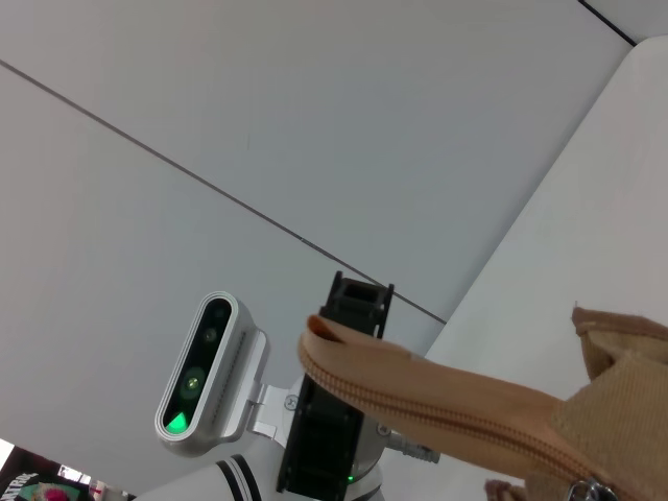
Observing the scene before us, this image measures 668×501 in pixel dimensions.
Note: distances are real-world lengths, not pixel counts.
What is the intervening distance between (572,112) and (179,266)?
50.2cm

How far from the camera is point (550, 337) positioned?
0.602 meters

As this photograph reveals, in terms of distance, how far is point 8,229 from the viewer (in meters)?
0.684

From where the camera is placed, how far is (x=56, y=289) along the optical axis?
710 mm

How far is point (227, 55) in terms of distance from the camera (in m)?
0.682

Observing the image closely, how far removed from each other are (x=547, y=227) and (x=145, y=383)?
0.499 m

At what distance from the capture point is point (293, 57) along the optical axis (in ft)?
2.280

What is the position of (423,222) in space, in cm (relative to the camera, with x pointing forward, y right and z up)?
(76.9, 10.0, 3.5)

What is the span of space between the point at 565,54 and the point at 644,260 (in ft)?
1.030

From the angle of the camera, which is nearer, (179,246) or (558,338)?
(558,338)

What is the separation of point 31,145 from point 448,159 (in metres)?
0.460

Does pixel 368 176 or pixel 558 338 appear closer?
pixel 558 338

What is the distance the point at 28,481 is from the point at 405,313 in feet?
8.175

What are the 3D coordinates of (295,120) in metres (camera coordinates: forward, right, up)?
(0.711, -0.051, 0.148)

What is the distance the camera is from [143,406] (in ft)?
2.502

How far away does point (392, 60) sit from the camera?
2.345 feet

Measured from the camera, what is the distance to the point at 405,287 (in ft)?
2.578

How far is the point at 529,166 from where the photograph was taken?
2.543ft

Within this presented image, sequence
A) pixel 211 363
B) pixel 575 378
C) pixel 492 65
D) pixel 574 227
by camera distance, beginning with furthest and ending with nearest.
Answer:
pixel 492 65 → pixel 574 227 → pixel 575 378 → pixel 211 363

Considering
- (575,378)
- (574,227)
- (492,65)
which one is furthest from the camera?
(492,65)

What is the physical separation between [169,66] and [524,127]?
1.356ft

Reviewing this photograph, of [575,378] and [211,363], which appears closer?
[211,363]

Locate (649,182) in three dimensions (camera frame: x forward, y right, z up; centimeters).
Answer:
(59.1, 28.6, 6.5)
